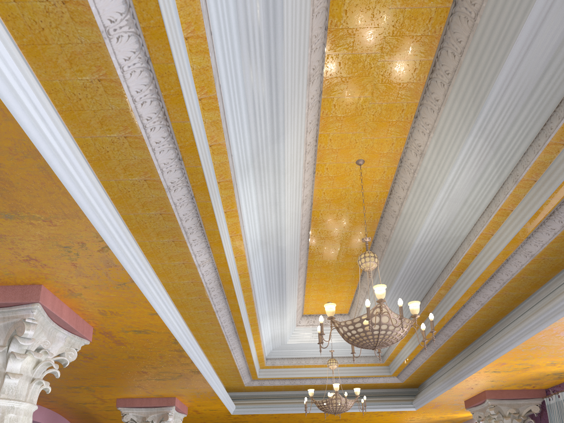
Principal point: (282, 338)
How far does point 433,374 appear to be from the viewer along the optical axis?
31.2 feet

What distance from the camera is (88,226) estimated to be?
9.82 feet

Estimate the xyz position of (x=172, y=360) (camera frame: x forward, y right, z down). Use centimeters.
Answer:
(603, -140, 28)

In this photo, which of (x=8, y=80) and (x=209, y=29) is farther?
(x=209, y=29)

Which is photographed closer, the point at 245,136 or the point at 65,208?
the point at 65,208

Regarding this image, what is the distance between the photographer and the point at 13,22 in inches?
89.6

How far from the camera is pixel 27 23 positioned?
7.50 feet

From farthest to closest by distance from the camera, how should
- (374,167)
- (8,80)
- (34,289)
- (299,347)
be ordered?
(299,347), (374,167), (34,289), (8,80)

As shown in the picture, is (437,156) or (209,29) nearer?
(209,29)

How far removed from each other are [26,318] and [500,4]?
13.4 ft

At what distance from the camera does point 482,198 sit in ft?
15.3

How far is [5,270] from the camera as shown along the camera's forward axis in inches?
140

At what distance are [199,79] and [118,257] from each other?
1309 mm

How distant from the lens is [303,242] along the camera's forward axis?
6.33 m

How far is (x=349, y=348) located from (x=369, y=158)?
17.2ft

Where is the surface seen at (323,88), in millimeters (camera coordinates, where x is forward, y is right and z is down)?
(4101, 357, -2168)

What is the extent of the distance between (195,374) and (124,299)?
9.16 ft

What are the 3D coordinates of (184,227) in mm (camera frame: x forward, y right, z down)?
(4089, -843, -963)

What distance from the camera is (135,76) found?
2.64 metres

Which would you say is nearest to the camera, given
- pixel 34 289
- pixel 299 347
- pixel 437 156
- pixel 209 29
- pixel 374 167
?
pixel 209 29

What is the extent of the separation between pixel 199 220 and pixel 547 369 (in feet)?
18.4

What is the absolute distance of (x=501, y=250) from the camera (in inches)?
189

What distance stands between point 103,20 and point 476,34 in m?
2.58
